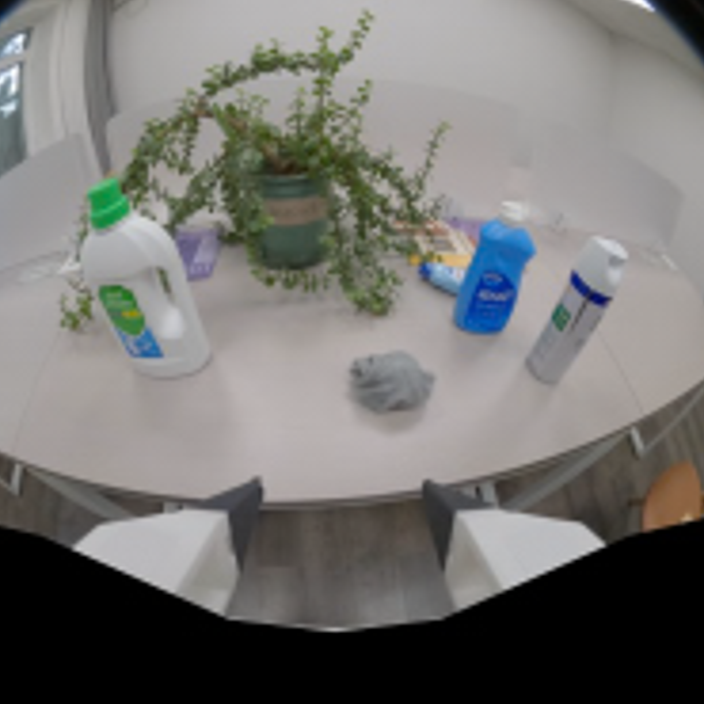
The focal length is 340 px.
Is it more than 80 centimeters from the camera to the crumpled grey cloth at x=390, y=382? Answer yes or no.
No

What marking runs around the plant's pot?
A brownish band runs around the green pot.

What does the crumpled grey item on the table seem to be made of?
Cloth or fabric

Note to self: check how much farther the potted plant at x=291, y=192 is from the camera than the round table at x=272, y=428.
7.2 centimeters

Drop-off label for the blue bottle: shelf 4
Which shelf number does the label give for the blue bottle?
The label says the blue bottle goes on shelf 4.

What's the distance from my viewpoint to the slim white spray bottle at x=576, y=310?
32.4 centimeters

Distance from the spot at pixel x=439, y=112 to the green cap at x=108, y=203?
60.6 centimeters

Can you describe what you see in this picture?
A leafy potted plant, several cleaning product bottles and a crumpled grey item sit on a pale table, with two gripper jaws at the bottom of the view.

